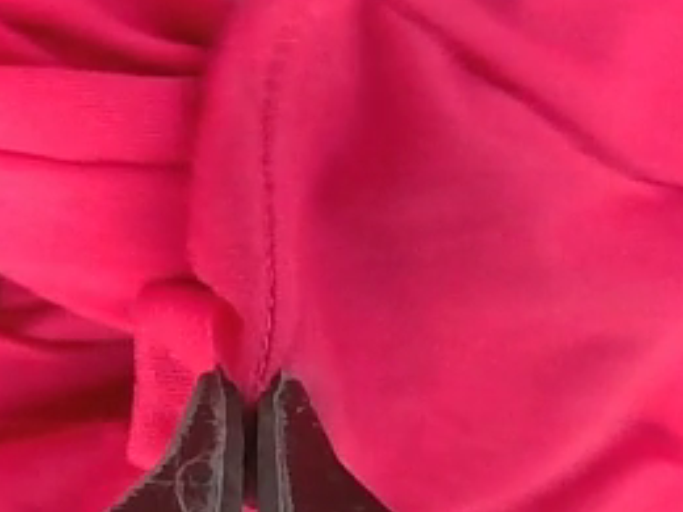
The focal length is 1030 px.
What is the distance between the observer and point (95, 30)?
0.15 meters

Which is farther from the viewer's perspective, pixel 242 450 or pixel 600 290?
pixel 600 290

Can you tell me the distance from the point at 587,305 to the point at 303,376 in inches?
2.41

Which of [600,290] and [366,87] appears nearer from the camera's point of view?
[366,87]

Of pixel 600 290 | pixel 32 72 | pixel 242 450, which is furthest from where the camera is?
pixel 600 290

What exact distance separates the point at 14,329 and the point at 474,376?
8.6 centimetres

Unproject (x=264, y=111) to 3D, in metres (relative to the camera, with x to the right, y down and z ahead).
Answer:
(-0.012, -0.023, 0.161)

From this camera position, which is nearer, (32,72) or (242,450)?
(242,450)

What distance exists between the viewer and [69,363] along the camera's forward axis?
176 mm

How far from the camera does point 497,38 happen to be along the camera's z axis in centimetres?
18.9

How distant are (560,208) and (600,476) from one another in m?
0.06

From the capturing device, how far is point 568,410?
20.6 cm

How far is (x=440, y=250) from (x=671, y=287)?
0.169 feet

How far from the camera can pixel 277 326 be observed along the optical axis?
15.9 centimetres

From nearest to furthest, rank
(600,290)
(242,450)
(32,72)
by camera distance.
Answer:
1. (242,450)
2. (32,72)
3. (600,290)

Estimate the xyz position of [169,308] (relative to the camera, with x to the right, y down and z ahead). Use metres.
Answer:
(-0.027, 0.008, 0.158)

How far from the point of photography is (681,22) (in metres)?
0.20

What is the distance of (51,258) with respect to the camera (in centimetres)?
15.9

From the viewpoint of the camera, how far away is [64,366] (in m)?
0.18

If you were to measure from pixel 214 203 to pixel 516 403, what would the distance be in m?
0.08

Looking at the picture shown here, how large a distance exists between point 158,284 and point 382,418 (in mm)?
54

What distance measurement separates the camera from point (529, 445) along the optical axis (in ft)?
0.67

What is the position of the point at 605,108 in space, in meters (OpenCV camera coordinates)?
(0.050, -0.028, 0.200)
